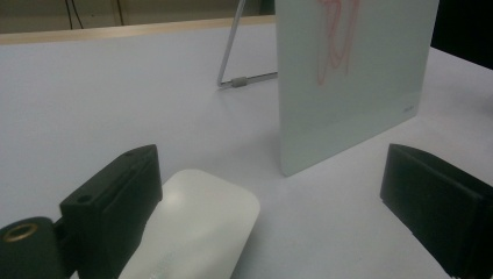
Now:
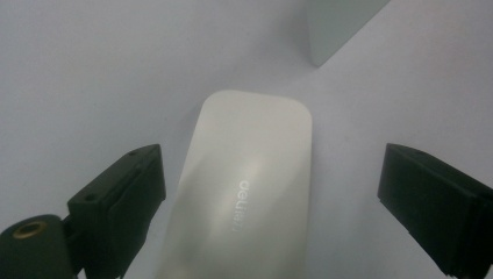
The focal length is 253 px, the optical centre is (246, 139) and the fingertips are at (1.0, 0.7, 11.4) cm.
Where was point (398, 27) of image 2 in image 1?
[363, 164]
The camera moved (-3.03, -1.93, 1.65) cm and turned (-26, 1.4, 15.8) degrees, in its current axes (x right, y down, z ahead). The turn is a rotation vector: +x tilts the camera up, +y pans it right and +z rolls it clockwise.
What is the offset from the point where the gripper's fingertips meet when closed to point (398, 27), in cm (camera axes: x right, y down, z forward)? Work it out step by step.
In image 1: (363, 164)
Lens distortion: small
Corrected for the turn = (363, 164) rotated by (26, -1.4, -15.8) degrees = (352, 11)
Disparity in x = 352 - 398 = -46 px
Pixels from centre = 352 - 246 = 106 px
Depth = (focal length * move right - pixels from centre * move ahead) / disparity = (253 * (-3.03) - 106 * 1.65) / (-46) = (-766.59 - 174.9) / (-46) = -941.49 / (-46) = 20.5 cm
Right of the camera: about 12.4 cm
Down from the camera: about -9.2 cm
Offset = (right, down, depth) - fingertips = (12.4, -9.2, 20.5) - (1.0, 0.7, 11.4) = (11.4, -9.9, 9.1) cm
Is that point where the fingertips would close? no
